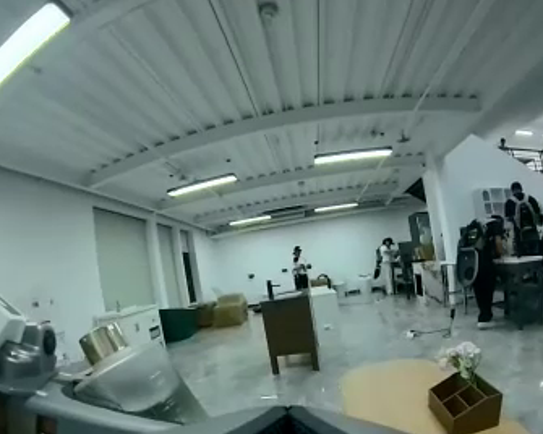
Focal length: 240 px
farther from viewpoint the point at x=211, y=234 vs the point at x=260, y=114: The point at x=211, y=234.
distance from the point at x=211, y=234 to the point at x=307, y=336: 4.13 metres.
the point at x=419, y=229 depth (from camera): 5.17 metres.
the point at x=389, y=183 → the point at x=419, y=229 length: 1.26 metres.
